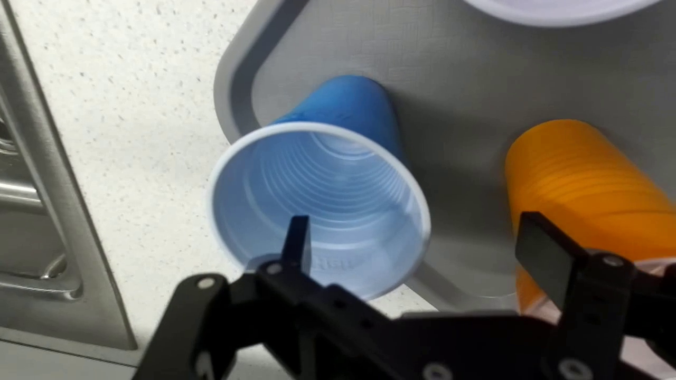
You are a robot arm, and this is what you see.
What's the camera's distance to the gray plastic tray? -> 0.234 metres.
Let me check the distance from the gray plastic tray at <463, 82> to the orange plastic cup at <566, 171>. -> 0.086 metres.
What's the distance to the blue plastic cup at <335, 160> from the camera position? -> 0.259 metres.
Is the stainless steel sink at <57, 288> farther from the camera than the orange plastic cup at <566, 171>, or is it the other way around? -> The stainless steel sink.
